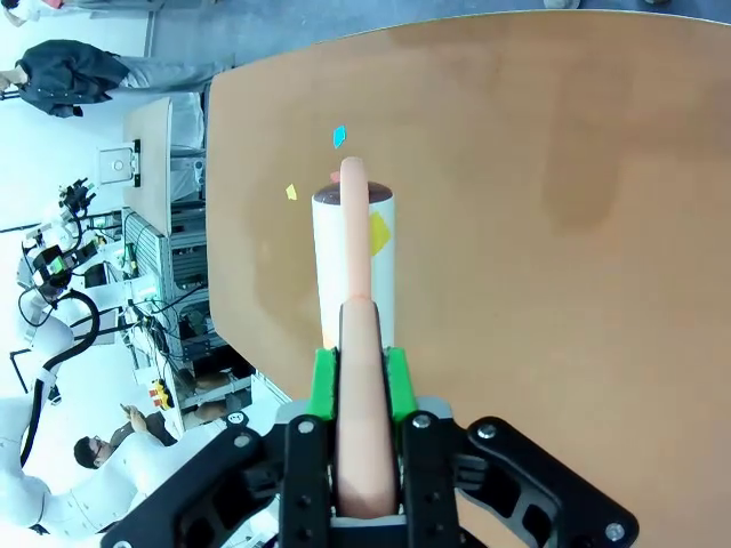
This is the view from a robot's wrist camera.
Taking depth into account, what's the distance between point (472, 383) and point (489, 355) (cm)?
4.1 cm
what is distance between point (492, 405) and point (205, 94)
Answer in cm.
297.8 cm
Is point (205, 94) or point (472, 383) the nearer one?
Point (472, 383)
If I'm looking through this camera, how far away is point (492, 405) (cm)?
40.7 cm
